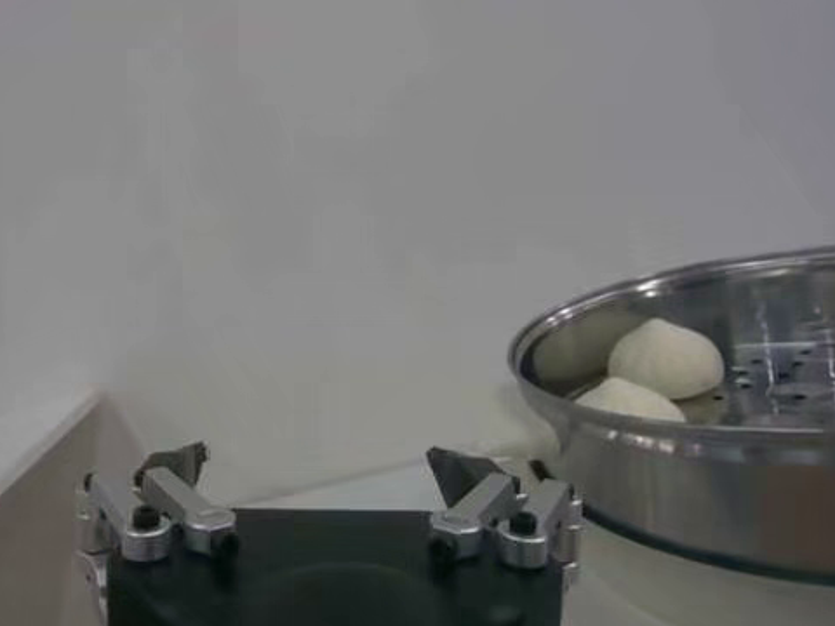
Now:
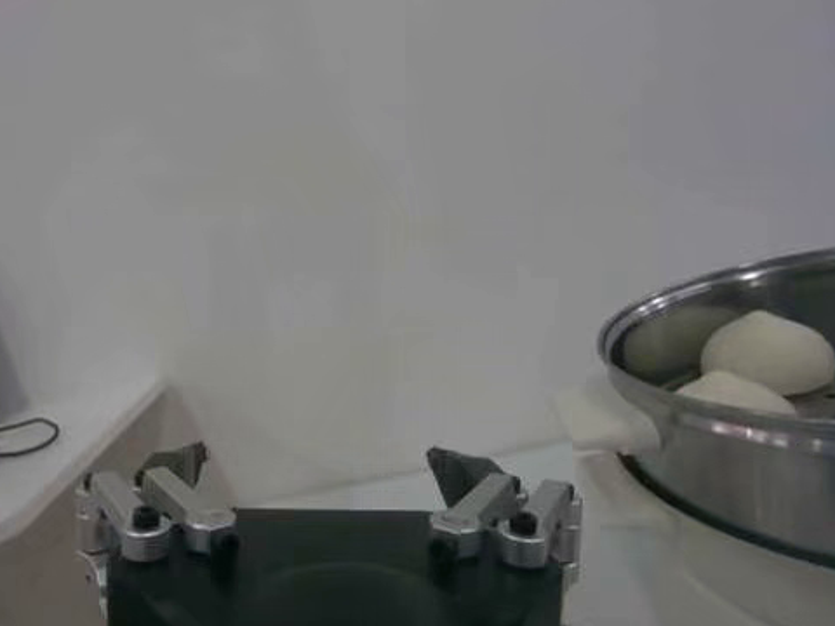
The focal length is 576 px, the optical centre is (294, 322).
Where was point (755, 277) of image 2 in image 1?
[650, 287]
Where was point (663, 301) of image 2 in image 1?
[571, 312]
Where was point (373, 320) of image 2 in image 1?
[308, 330]
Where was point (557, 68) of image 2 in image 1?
[479, 86]
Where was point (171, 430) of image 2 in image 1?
[106, 443]
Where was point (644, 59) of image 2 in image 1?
[559, 80]
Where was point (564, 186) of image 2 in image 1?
[488, 199]
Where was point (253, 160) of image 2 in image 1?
[186, 171]
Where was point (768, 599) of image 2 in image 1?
[655, 592]
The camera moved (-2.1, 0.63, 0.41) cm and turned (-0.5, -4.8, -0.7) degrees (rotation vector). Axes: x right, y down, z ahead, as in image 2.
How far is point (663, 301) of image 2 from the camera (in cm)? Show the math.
Match in image 1: (571, 312)
Lens distortion: small
With the camera's turn undone = (571, 312) rotated by (0.5, 4.8, 0.7) degrees = (633, 310)
Disparity in x = 633 − 663 = -30 px
Pixels from centre = 633 − 294 = 339 px
Depth = (focal length × move right − pixels from centre × move ahead) / disparity = (576 × (-2.1) − 339 × 0.41) / (-30) = (-1209.6 − 138.99) / (-30) = -1348.59 / (-30) = 45.0 cm
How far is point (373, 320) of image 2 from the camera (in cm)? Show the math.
Match in image 1: (308, 330)
Lens distortion: small
With the camera's turn undone = (308, 330) rotated by (0.5, 4.8, 0.7) degrees = (356, 325)
Disparity in x = 356 − 373 = -17 px
Pixels from centre = 356 − 294 = 62 px
Depth = (focal length × move right − pixels from centre × move ahead) / disparity = (576 × (-2.1) − 62 × 0.41) / (-17) = (-1209.6 − 25.42) / (-17) = -1235.02 / (-17) = 72.6 cm
